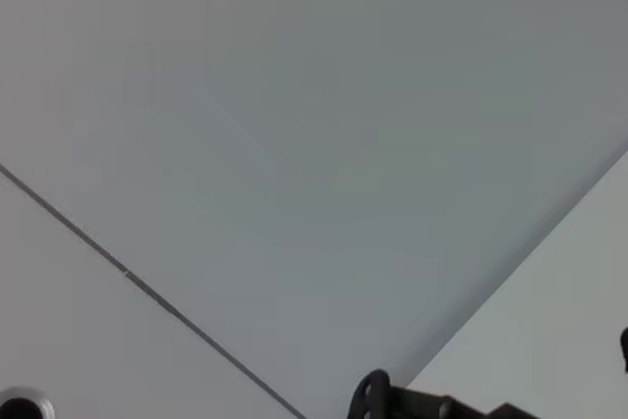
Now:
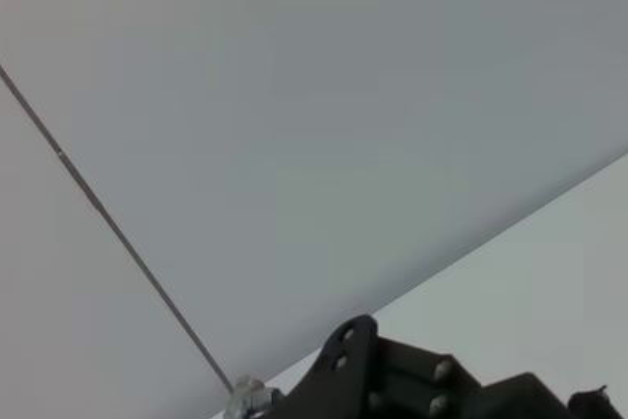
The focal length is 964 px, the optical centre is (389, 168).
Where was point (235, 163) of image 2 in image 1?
[282, 240]
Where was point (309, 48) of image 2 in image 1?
[320, 119]
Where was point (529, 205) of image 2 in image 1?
[566, 205]
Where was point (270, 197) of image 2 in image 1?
[323, 262]
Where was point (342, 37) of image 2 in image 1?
[347, 101]
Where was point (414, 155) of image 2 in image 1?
[444, 189]
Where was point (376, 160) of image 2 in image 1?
[410, 202]
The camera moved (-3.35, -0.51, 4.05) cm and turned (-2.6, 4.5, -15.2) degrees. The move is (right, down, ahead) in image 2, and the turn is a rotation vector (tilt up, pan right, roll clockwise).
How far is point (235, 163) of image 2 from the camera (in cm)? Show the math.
Same point in image 1: (282, 240)
Lens distortion: small
Corrected for the turn = (282, 240) rotated by (2.6, -4.5, 15.2) degrees = (196, 156)
Disparity in x = 196 − 235 = -39 px
Pixels from centre = 196 − 389 = -193 px
Depth = (focal length × move right − pixels from centre × move ahead) / disparity = (964 × (-3.35) − (-193) × 4.05) / (-39) = (-3229.4 − (-781.65)) / (-39) = -2447.75 / (-39) = 62.8 cm
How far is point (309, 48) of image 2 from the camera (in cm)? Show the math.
Same point in image 1: (320, 119)
Lens distortion: small
Corrected for the turn = (320, 119) rotated by (2.6, -4.5, 15.2) degrees = (265, 48)
Disparity in x = 265 − 309 = -44 px
Pixels from centre = 265 − 389 = -124 px
Depth = (focal length × move right − pixels from centre × move ahead) / disparity = (964 × (-3.35) − (-124) × 4.05) / (-44) = (-3229.4 − (-502.2)) / (-44) = -2727.2 / (-44) = 62.0 cm
